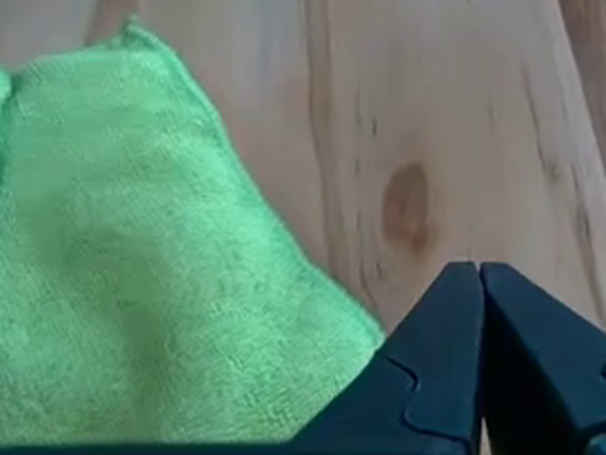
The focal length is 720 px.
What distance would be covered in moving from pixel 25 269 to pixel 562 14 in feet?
0.64

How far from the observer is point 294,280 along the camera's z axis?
223mm

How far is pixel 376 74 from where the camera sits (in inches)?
10.47

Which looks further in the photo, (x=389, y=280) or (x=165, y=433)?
(x=389, y=280)

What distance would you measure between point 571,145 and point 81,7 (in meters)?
0.25

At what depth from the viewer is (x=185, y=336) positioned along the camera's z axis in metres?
0.20

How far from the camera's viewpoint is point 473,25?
0.25 meters

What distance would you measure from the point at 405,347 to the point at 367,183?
7.01 inches

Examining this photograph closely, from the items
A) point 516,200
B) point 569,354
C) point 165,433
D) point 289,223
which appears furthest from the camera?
point 289,223

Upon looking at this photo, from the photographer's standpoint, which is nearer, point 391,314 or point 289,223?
point 391,314

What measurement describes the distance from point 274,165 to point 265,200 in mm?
14

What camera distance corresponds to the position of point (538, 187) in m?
0.22

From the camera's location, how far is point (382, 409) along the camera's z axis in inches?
2.51

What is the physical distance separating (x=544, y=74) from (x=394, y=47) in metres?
0.06

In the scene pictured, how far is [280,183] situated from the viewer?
26.9cm

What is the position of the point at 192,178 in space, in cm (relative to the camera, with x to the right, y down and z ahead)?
(-3.4, -1.6, 23.9)

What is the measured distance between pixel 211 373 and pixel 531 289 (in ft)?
0.40

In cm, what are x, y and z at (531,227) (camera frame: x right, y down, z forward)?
(7.2, 0.0, 21.8)

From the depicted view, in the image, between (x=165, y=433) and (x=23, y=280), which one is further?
(x=23, y=280)

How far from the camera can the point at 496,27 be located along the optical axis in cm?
24.9

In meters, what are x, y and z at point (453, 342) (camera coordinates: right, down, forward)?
(0.016, 0.012, 0.076)

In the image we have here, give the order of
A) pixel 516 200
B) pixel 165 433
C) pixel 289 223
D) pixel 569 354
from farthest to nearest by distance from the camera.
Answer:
pixel 289 223 → pixel 516 200 → pixel 165 433 → pixel 569 354

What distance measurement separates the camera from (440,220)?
23.4cm
